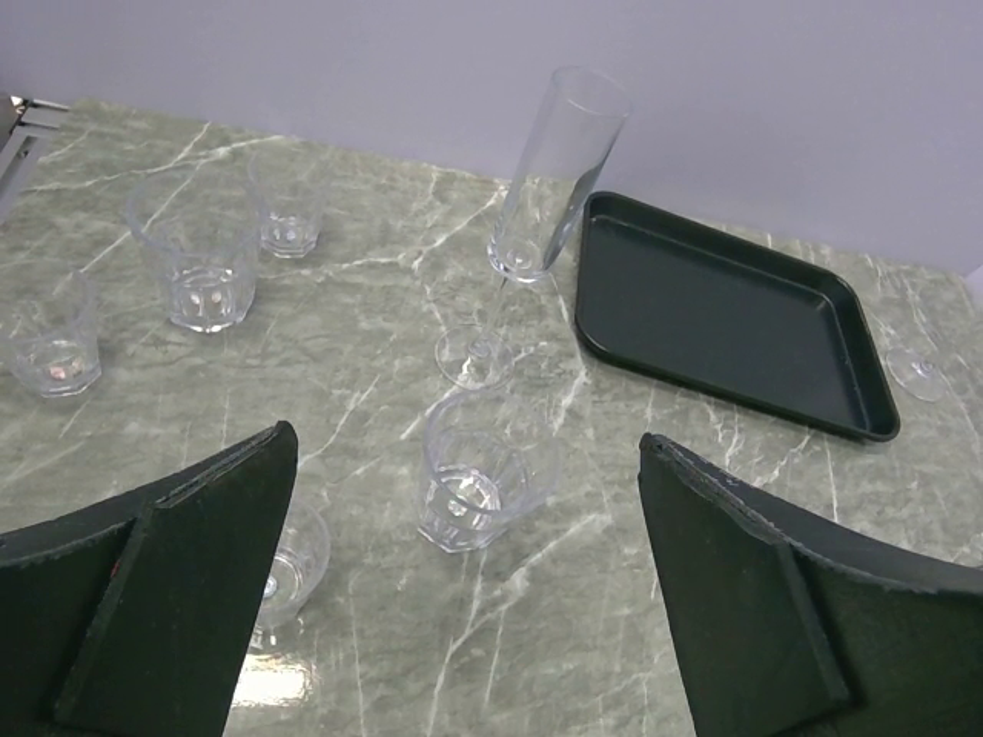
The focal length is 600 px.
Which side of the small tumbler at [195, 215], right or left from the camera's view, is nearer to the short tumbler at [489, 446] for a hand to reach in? right
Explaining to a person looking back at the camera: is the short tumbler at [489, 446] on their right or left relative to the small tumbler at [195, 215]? left
